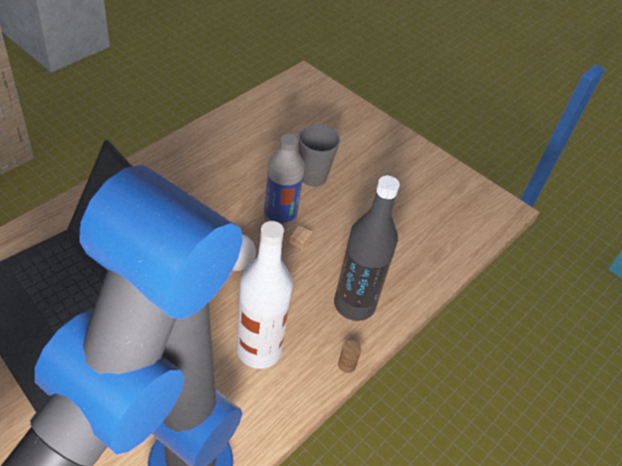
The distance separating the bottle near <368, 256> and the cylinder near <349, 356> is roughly 16cm.
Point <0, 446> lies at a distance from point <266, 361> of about 41cm.
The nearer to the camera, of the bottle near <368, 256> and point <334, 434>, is the bottle near <368, 256>.
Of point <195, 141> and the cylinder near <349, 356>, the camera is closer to the cylinder near <349, 356>.
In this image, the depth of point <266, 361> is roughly 111cm.
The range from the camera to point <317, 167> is 136cm.
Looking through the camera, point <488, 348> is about 234cm away.
